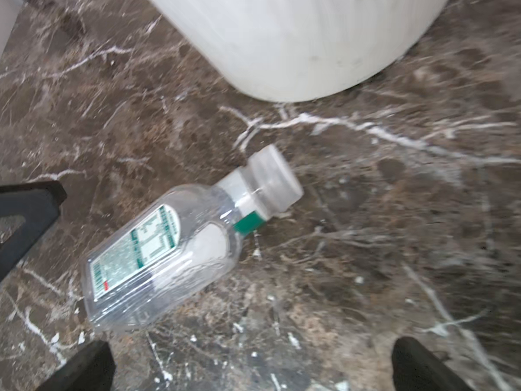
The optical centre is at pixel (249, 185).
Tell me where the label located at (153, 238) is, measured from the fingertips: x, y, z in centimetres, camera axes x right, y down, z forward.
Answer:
(-6.2, -2.0, 9.1)
